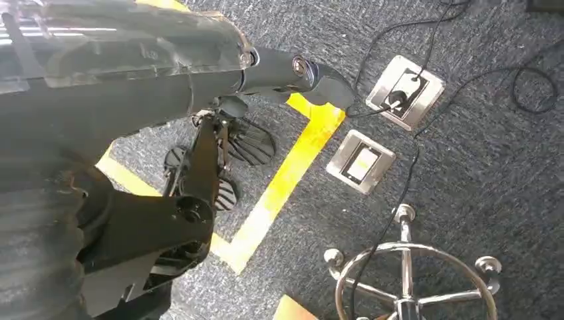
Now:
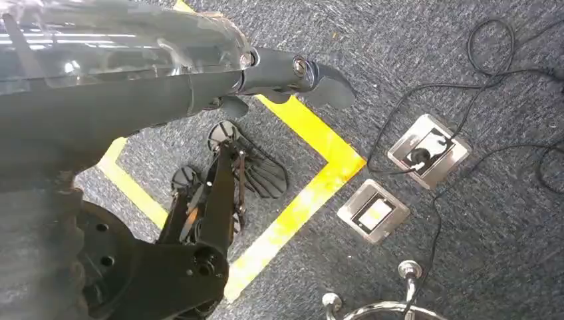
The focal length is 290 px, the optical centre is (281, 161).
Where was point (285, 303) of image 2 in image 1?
[290, 266]
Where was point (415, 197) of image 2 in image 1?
[398, 140]
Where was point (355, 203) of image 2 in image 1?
[341, 156]
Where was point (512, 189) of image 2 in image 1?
[490, 116]
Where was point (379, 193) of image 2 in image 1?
[363, 142]
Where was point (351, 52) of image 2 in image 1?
[316, 5]
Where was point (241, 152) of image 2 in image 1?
[224, 122]
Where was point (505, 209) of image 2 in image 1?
[486, 137]
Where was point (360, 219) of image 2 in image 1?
[349, 171]
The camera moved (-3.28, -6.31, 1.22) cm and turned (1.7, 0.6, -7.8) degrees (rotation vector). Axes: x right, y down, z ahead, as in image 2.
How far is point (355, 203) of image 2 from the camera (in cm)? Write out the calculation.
In image 1: (341, 156)
Lens distortion: small
With the camera's turn undone = (341, 156) rotated by (-1.7, -0.6, 7.8) degrees = (337, 173)
Disparity in y = 173 - 203 = -30 px
Pixels from centre = 173 - 161 = 12 px
Depth = (focal length * move down - pixels from centre * move ahead) / disparity = (290 * (-6.31) - 12 * 1.22) / (-30) = (-1829.9 - 14.64) / (-30) = -1844.54 / (-30) = 61.5 cm
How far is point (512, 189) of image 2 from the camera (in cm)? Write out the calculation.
In image 1: (490, 116)
Lens distortion: small
With the camera's turn undone = (490, 116) rotated by (-1.7, -0.6, 7.8) degrees = (488, 153)
Disparity in y = 153 - 189 = -36 px
Pixels from centre = 153 - 161 = -8 px
Depth = (focal length * move down - pixels from centre * move ahead) / disparity = (290 * (-6.31) - (-8) * 1.22) / (-36) = (-1829.9 - (-9.76)) / (-36) = -1820.14 / (-36) = 50.6 cm
